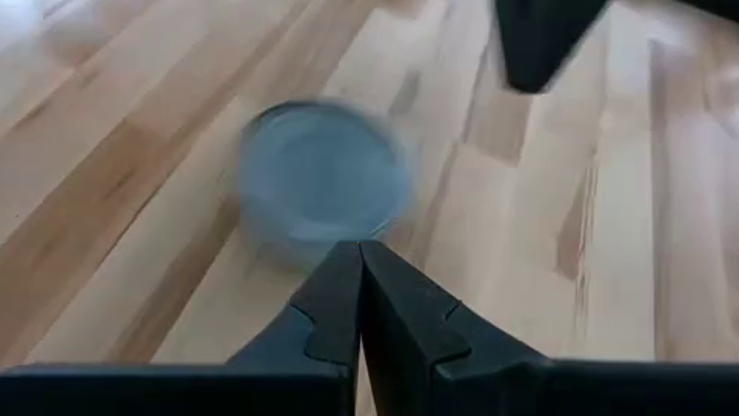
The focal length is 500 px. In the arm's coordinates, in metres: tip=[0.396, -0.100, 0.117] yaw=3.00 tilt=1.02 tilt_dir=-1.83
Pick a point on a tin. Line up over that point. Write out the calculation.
Tin: at (322, 184)
Going straight down, the gripper lands at: (286, 406)
Error right in the image ≈ 0.013 m
Error up in the image ≈ 0.111 m
Image right, in the arm's axes = (cos(yaw), sin(yaw)) = (cos(3.00), sin(3.00)) = (-0.990, 0.141)
Image up, in the arm's axes = (-sin(yaw), cos(yaw)) = (-0.141, -0.990)
Move = error right * image right + error up * image up = 0.013 * (-0.990, 0.141) + 0.111 * (-0.141, -0.990) = (-0.029, -0.108) m
Goal = tip + move = (0.396, -0.100) + (-0.029, -0.108) = (0.367, -0.208) m
Distance to move = sqrt((-0.029)^2 + (-0.108)^2) = 0.112 m
Lined up before the move (within 0.02 m)? 0.112 >= 0.02, so no
